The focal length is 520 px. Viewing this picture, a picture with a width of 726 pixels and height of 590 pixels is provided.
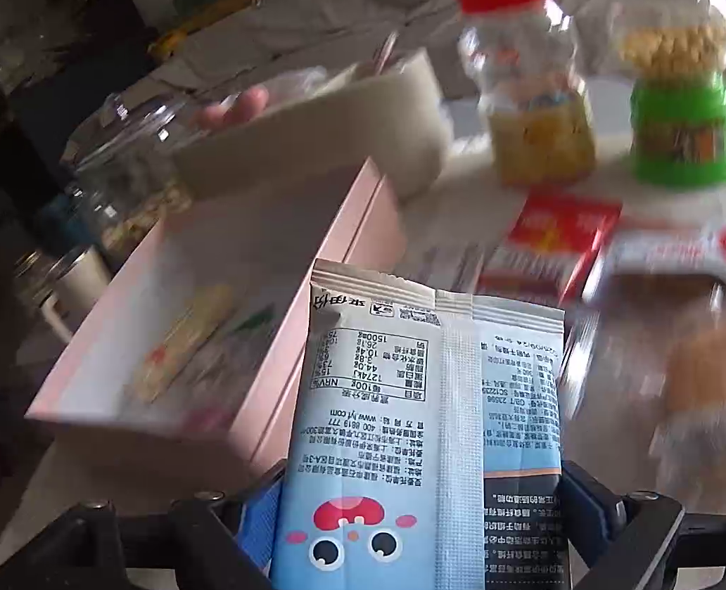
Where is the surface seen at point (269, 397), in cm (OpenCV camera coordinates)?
(-4.0, 4.2, 21.3)

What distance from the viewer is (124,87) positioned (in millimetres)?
2122

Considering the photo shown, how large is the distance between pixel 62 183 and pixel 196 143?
6.003ft

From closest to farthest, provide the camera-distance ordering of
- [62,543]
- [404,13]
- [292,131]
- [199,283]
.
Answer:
[62,543] < [292,131] < [199,283] < [404,13]

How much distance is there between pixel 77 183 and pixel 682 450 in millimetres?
844

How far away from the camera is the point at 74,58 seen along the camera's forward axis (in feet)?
6.42

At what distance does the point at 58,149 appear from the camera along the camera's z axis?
1.82 m

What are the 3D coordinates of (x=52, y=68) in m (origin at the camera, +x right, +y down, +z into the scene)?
(-1.391, -1.018, 1.860)

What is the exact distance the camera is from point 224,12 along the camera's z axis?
202.3 cm

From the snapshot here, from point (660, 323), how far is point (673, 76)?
0.17m

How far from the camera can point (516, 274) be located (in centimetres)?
27.7

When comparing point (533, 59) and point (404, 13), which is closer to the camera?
point (533, 59)

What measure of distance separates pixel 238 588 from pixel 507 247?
263 millimetres

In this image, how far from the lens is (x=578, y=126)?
0.32 m

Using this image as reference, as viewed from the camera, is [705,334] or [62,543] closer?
[62,543]

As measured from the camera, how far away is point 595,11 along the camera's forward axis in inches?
44.27

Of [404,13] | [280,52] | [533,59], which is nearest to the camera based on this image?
[533,59]

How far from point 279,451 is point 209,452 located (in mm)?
30

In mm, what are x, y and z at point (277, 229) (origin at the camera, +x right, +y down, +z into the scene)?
(-61, -46, 366)

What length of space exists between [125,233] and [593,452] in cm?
71.5

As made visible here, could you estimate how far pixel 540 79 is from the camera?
308mm

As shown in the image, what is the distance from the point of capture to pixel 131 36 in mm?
2177

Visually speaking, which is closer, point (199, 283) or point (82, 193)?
point (199, 283)
